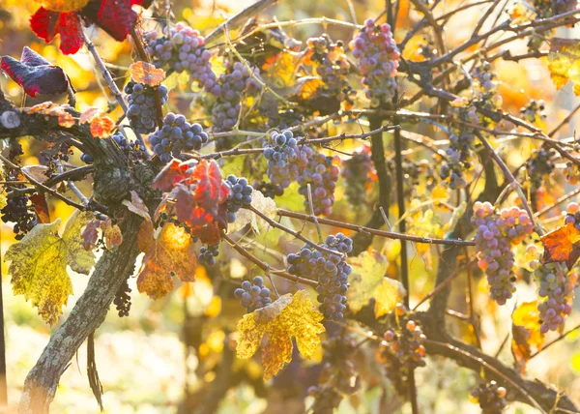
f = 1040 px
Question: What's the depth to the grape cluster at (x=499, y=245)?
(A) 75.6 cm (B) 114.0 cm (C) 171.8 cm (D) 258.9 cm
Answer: C

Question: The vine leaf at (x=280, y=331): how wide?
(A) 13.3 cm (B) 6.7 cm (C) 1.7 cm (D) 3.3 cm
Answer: A

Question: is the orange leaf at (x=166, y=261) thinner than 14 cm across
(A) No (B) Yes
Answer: B

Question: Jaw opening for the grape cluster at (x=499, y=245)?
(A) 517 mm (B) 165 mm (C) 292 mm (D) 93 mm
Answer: D

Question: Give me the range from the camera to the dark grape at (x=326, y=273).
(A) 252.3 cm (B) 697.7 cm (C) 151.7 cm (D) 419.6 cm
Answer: C

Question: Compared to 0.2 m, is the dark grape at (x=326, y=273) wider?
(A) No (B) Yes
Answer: A

